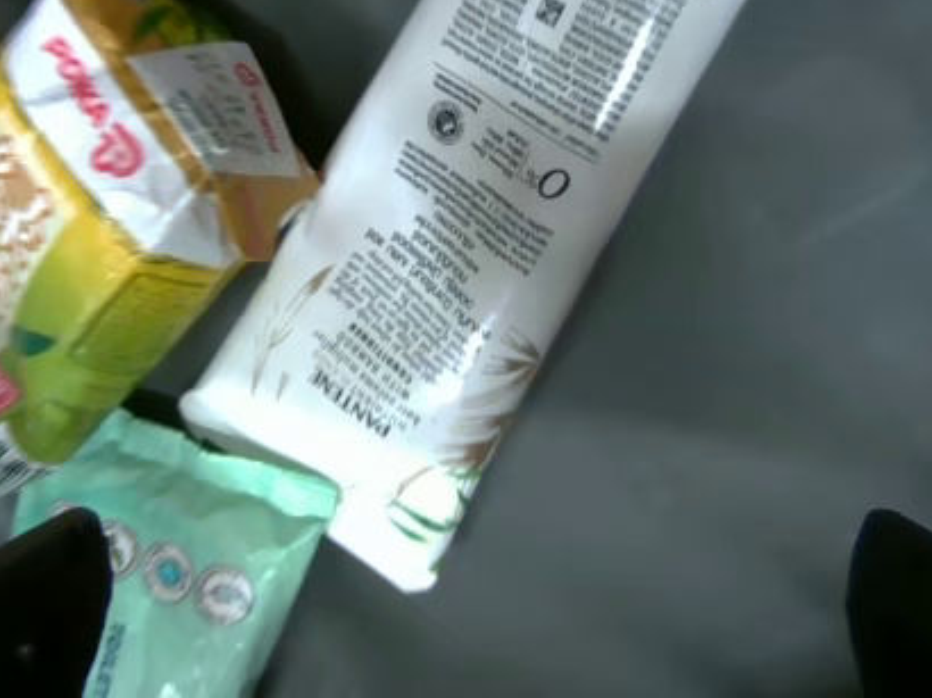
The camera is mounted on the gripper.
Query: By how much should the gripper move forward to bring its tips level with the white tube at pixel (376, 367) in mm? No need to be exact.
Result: 62 mm
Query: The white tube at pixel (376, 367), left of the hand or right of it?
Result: Left
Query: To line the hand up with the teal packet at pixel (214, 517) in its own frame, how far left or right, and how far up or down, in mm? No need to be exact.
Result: Left by 60 mm; down by 55 mm
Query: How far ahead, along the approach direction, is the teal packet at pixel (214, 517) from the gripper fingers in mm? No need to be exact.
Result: 64 mm
